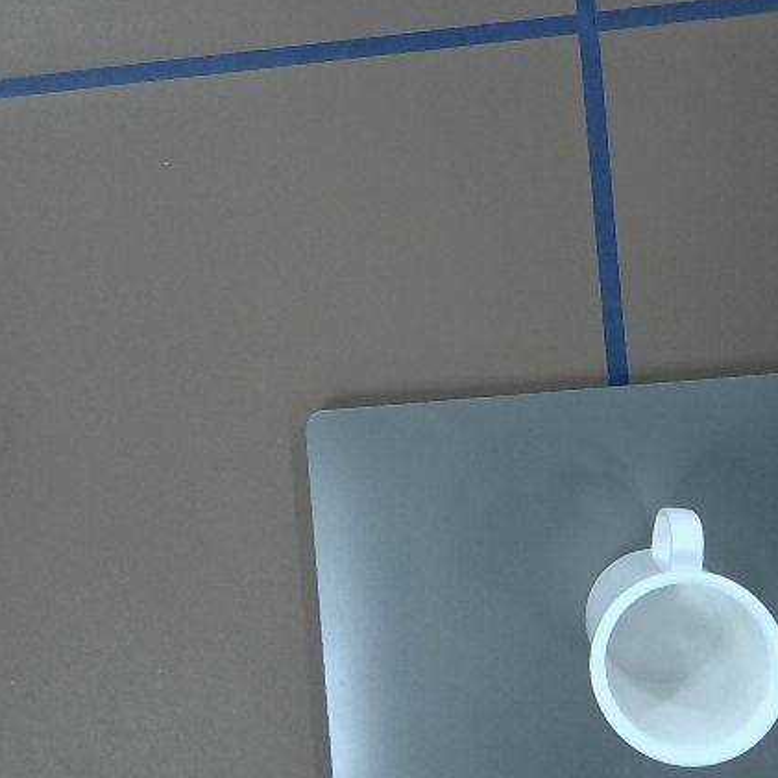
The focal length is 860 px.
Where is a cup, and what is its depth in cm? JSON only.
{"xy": [688, 679], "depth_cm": 39.2}
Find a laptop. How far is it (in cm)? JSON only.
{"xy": [449, 629], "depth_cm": 42.1}
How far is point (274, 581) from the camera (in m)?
0.437
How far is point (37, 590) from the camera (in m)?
0.447
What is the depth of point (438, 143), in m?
0.432
